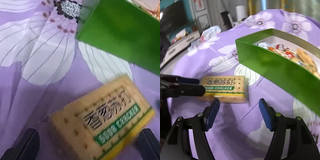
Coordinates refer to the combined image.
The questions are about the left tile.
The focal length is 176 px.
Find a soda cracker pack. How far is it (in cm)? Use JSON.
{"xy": [100, 123], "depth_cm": 13.3}
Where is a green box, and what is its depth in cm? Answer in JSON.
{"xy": [148, 44], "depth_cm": 19.0}
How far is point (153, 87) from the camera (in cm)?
22.0
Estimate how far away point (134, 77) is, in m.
0.211
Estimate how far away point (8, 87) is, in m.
0.127
